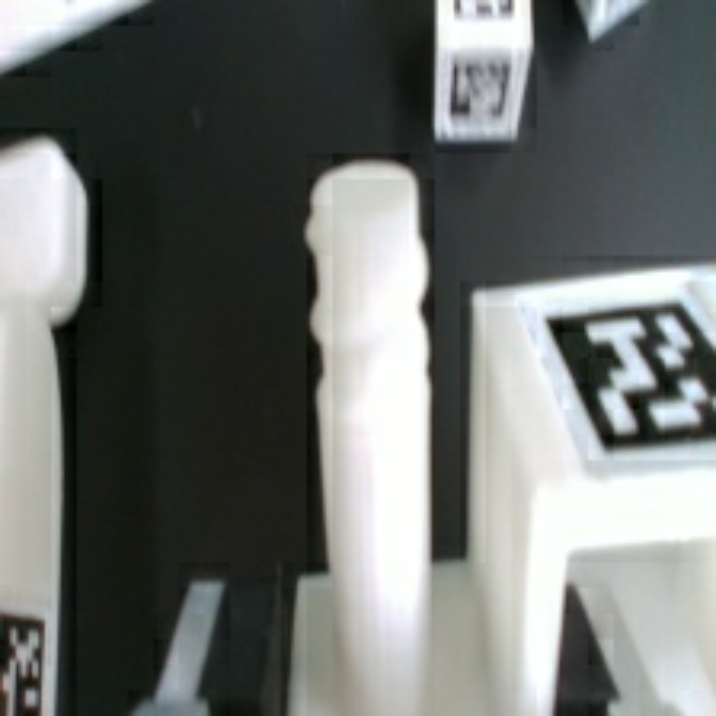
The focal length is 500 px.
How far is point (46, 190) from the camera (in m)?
0.185
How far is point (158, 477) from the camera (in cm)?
18.2
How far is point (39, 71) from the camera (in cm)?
22.3
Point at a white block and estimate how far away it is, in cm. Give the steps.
Position in the image: (484, 49)
Endpoints: (436, 70), (525, 70)
Apparent span = 525 − 436 = 89 px
Real span ≈ 3.0 cm
Distance from the camera = focal length × real span / apparent span = 500 × 3.0 / 89 = 16.9 cm
